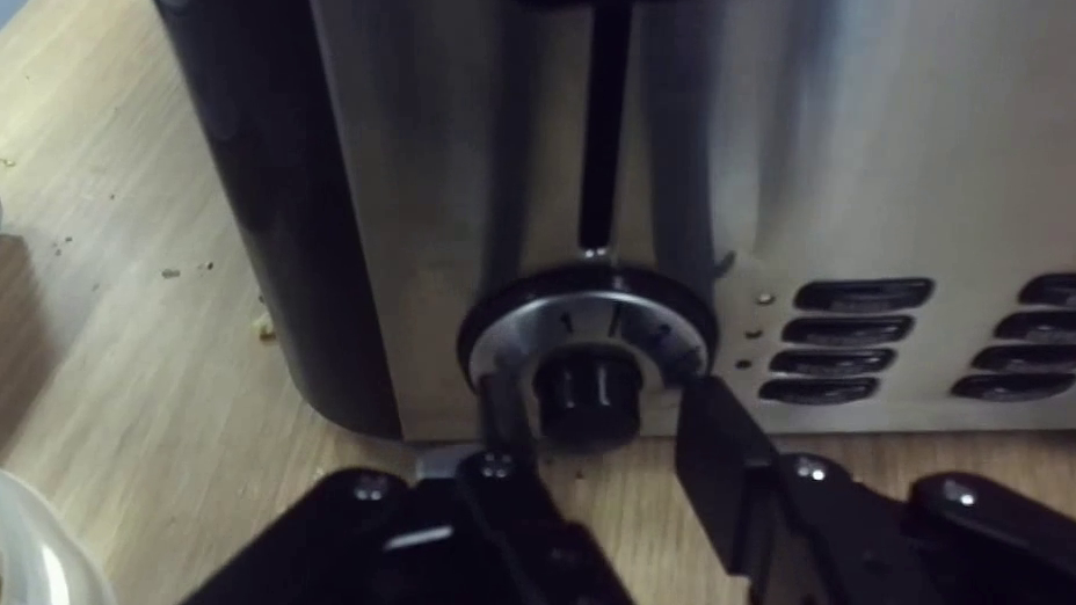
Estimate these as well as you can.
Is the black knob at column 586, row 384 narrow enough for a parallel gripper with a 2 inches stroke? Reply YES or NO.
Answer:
YES
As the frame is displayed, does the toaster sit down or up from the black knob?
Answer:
up
